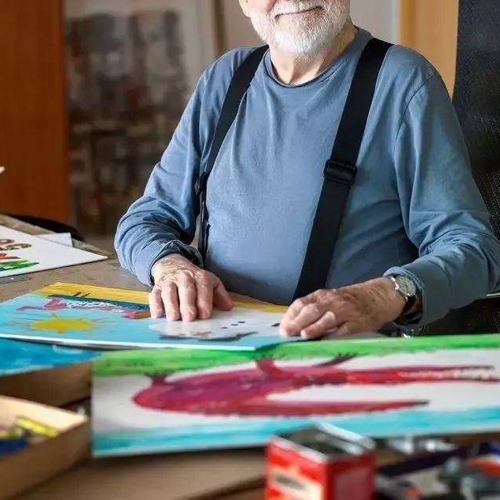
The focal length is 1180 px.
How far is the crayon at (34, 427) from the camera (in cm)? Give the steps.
Edge pixels: (16, 420), (56, 435)
True span ≈ 4.1 cm
Span in the image = √((56 - 16)² + (435 - 420)²) = 43 px
Distance from the camera = focal length · true span / span in the image = 1180 · 4.1 / 43 = 112.5 cm
